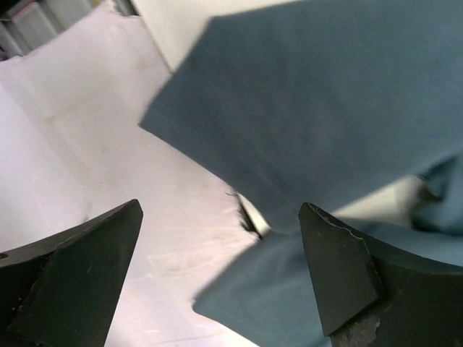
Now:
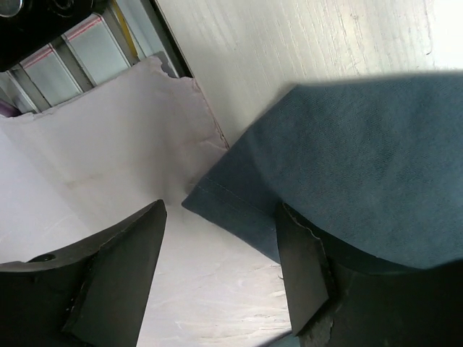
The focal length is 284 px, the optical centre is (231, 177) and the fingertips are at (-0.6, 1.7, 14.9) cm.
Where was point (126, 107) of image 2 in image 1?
[90, 44]
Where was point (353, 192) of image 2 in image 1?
[269, 102]
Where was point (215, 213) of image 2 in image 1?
[166, 132]
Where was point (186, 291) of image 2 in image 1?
[152, 219]
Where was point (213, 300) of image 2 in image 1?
[175, 226]
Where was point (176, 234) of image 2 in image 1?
[137, 157]
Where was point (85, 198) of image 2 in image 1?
[62, 132]
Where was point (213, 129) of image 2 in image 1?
[157, 57]
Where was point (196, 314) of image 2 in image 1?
[163, 245]
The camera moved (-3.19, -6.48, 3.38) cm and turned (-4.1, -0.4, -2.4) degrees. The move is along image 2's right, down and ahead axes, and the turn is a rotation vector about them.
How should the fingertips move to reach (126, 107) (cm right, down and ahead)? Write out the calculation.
In image 1: (90, 44)
Lens distortion: small
Corrected for the turn = (90, 44) rotated by (4.1, 0.4, 2.4) degrees = (93, 13)
Disparity in y = 13 - 107 = -94 px
Pixels from centre = 13 - 177 = -164 px
Depth = (focal length * move down - pixels from centre * move ahead) / disparity = (284 * (-6.48) - (-164) * 3.38) / (-94) = (-1840.32 - (-554.32)) / (-94) = -1286 / (-94) = 13.7 cm
Right of the camera = (x - centre x) * depth / focal length = (126 - 231) * 13.7 / 284 = -5.1 cm
Down from the camera = (y - centre y) * depth / focal length = (107 - 177) * 13.7 / 284 = -3.4 cm
From the fingertips = (right, down, depth) - fingertips = (-5.1, -3.4, 13.7) - (-0.6, 1.7, 14.9) = (-4.5, -5.1, -1.2) cm
Is that point where the fingertips would close? no
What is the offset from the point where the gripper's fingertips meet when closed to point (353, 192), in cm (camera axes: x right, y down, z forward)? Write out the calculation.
In image 1: (269, 102)
Lens distortion: small
Corrected for the turn = (269, 102) rotated by (4.1, 0.4, 2.4) degrees = (275, 81)
Disparity in y = 81 - 192 = -111 px
Pixels from centre = 81 - 177 = -96 px
Depth = (focal length * move down - pixels from centre * move ahead) / disparity = (284 * (-6.48) - (-96) * 3.38) / (-111) = (-1840.32 - (-324.48)) / (-111) = -1515.84 / (-111) = 13.7 cm
Right of the camera = (x - centre x) * depth / focal length = (353 - 231) * 13.7 / 284 = 5.9 cm
Down from the camera = (y - centre y) * depth / focal length = (192 - 177) * 13.7 / 284 = 0.7 cm
From the fingertips = (right, down, depth) - fingertips = (5.9, 0.7, 13.7) - (-0.6, 1.7, 14.9) = (6.5, -1.0, -1.2) cm
Is that point where the fingertips would close? no
